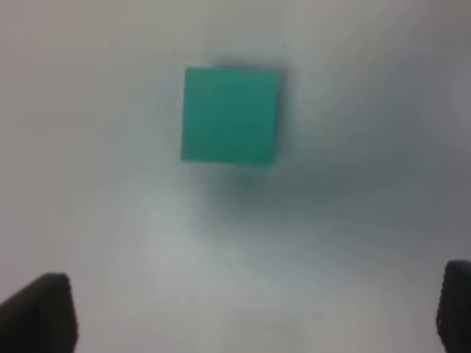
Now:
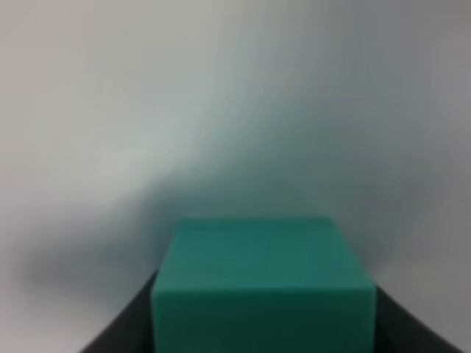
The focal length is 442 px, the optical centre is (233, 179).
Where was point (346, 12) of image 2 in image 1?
out of view
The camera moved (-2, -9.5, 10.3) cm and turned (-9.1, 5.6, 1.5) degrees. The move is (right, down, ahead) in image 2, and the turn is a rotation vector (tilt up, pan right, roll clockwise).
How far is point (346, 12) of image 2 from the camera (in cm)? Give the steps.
Match in image 1: out of view, so can't triangulate
Estimated depth ≈ 9.8 cm
